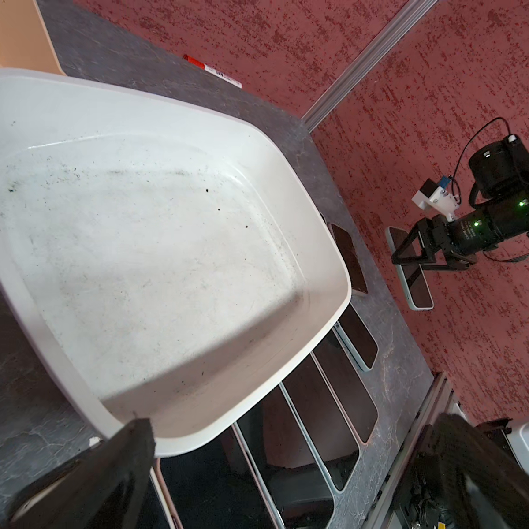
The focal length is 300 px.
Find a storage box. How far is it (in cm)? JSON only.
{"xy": [26, 293], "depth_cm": 15.5}
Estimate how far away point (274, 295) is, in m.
0.412
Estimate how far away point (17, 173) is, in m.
0.245
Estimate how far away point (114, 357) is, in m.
0.239
